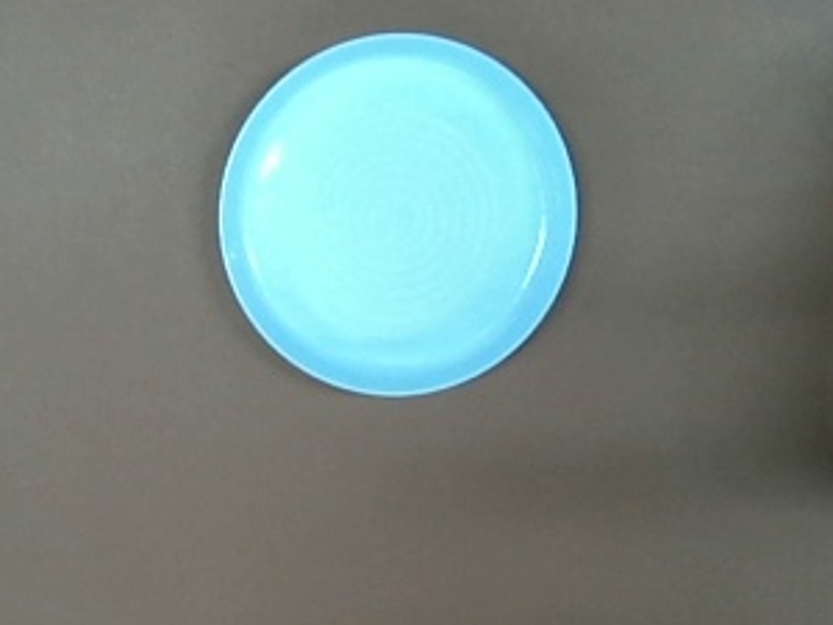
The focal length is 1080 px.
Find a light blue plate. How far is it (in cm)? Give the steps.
Pixel: (395, 187)
Opposite edges: (398, 34), (398, 395)
Size in the image = 395 - 34 = 361 px
Physical size ≈ 18.6 cm
Depth = focal length · physical size / size in the image = 1080 · 18.6 / 361 = 55.6 cm
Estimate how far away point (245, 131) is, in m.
0.556
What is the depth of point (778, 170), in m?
0.564
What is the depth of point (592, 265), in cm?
58.0
